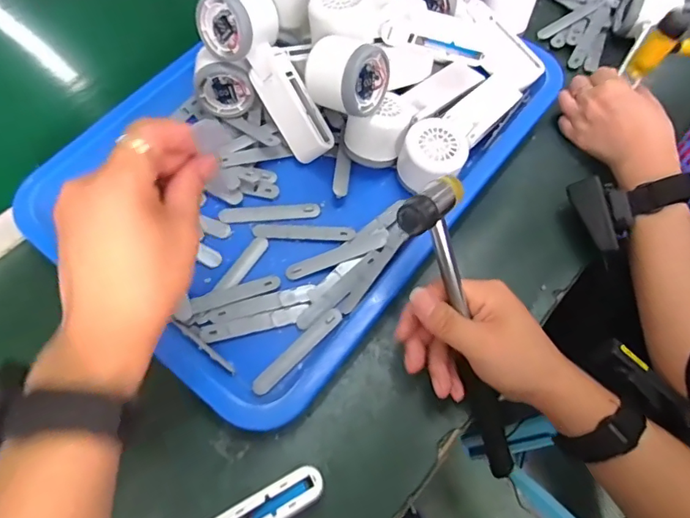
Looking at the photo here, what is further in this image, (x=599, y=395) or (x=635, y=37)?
(x=635, y=37)

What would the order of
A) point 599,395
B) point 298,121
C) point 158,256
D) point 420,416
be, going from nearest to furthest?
point 158,256
point 599,395
point 420,416
point 298,121

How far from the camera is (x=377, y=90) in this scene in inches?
16.89

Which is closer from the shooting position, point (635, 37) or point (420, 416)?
point (420, 416)

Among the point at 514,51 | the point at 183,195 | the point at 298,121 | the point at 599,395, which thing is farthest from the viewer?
the point at 514,51

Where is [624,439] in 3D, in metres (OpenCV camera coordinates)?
(0.195, 0.126, 0.337)

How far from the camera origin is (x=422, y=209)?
0.305 meters

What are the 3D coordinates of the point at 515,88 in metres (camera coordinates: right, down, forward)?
(0.179, -0.179, 0.509)

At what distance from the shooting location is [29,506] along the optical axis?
0.699ft

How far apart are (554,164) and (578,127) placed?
0.041 m

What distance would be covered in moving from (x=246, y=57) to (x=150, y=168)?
243mm

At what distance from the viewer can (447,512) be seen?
107.0 cm

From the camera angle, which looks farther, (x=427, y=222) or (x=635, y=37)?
(x=635, y=37)

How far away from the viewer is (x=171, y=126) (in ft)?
0.925

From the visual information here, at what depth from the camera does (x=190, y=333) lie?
41.3cm

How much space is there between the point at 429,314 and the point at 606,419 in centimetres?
14.7

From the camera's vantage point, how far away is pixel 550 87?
1.634ft

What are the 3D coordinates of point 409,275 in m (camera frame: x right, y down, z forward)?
(0.055, 0.014, 0.418)

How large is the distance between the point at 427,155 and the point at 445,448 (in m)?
0.244

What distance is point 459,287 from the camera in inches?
13.77

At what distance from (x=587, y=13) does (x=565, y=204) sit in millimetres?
280

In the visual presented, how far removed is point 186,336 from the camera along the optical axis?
1.336 ft

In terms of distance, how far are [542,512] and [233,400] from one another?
87.2cm
